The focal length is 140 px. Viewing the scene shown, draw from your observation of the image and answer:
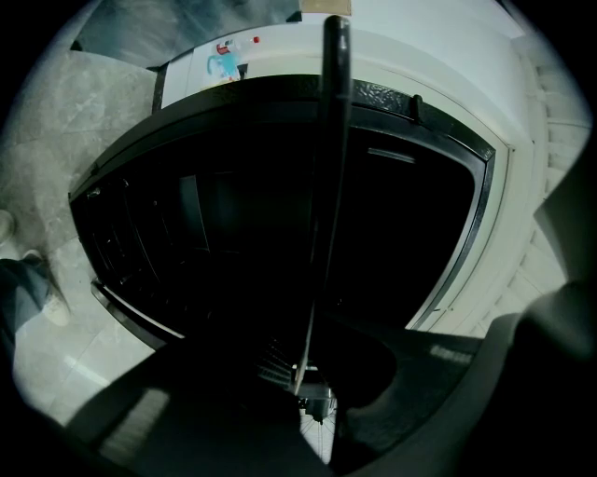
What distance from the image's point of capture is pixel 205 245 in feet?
1.469
